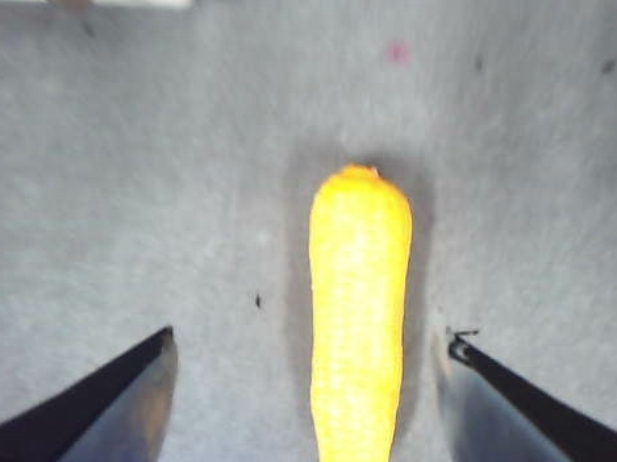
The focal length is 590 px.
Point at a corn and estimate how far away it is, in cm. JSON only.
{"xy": [359, 324], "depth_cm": 24.0}
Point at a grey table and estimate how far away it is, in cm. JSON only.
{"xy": [74, 203], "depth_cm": 30.6}
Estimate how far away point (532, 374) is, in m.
0.259
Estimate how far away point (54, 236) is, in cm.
30.7
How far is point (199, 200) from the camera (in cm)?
29.2
